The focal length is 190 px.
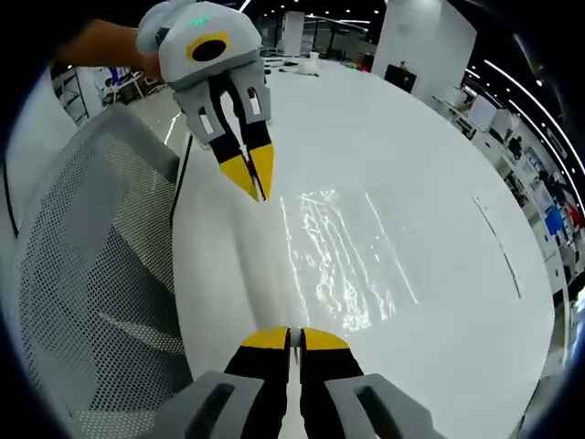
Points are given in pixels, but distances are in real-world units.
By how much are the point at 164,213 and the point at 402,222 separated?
32.7 cm

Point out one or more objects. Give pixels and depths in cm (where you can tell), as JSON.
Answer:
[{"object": "mesh chair", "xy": [82, 238]}, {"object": "resealable bag", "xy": [338, 256], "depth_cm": 19.8}, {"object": "tabletop", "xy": [411, 165], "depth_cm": 31.2}]

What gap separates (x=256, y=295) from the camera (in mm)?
170

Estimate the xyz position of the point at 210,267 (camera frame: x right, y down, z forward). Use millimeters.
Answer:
(-83, 35, 179)

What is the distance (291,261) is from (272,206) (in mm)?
72

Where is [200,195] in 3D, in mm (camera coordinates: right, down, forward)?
(-120, -48, 226)

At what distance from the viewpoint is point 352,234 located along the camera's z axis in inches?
8.41

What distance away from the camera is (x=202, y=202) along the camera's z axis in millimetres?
220

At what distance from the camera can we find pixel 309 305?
0.169m

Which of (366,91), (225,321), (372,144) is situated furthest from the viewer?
(366,91)

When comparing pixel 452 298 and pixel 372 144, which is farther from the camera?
pixel 372 144

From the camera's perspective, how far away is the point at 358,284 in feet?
0.601

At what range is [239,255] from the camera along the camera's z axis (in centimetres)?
18.9

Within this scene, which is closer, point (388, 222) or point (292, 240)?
point (292, 240)

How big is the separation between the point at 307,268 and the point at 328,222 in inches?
2.45

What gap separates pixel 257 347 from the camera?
0.247 feet

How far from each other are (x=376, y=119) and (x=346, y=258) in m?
0.422

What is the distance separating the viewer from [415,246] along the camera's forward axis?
21.3 cm
